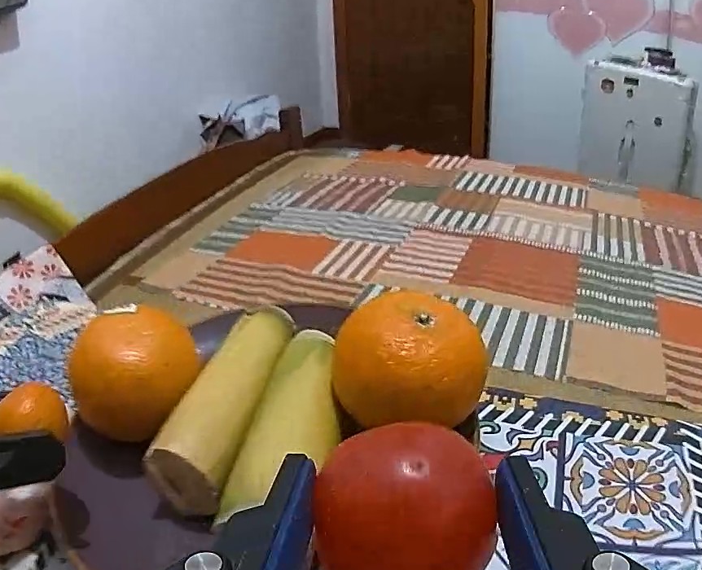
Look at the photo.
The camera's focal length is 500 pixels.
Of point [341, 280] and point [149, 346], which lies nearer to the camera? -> Point [149, 346].
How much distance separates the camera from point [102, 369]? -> 19.8 cm.
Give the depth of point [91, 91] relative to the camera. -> 137.9 cm.
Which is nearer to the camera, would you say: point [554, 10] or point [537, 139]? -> Point [554, 10].
